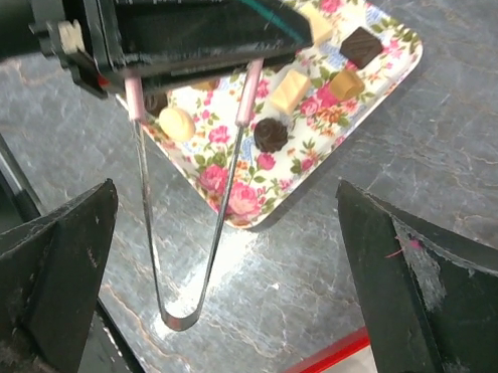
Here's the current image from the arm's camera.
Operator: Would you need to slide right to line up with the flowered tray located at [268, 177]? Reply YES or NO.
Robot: YES
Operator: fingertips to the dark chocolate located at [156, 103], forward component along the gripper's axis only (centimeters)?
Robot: 18.4 cm
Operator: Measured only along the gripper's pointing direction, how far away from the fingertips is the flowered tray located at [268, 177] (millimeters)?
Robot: 105 mm
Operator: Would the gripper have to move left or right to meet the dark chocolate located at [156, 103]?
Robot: Left
